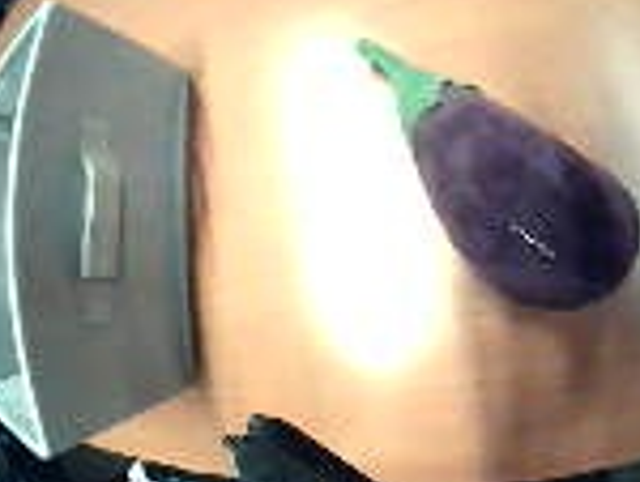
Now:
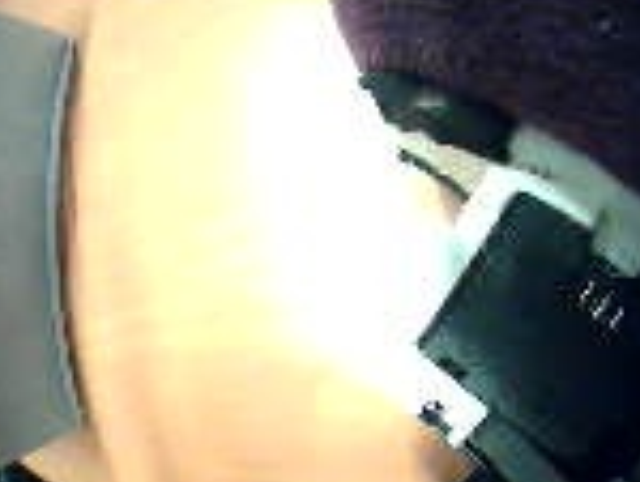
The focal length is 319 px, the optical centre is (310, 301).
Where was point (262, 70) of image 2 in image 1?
[376, 125]
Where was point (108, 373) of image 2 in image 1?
[235, 336]
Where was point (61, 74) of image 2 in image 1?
[182, 96]
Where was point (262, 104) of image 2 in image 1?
[378, 148]
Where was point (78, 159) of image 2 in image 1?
[209, 171]
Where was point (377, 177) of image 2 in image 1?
hidden
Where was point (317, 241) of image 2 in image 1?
[417, 232]
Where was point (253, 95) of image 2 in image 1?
[371, 141]
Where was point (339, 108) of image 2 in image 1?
hidden
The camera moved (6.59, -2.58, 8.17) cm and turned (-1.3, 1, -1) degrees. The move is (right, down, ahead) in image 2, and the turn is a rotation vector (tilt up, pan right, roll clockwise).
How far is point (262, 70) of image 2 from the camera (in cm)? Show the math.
Same point in image 1: (376, 125)
Lens distortion: too large to triangulate
Depth by eye ≈ 12.0 cm
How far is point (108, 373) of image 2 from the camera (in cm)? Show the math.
Same point in image 1: (235, 336)
Lens distortion: too large to triangulate
Depth by eye ≈ 19.3 cm
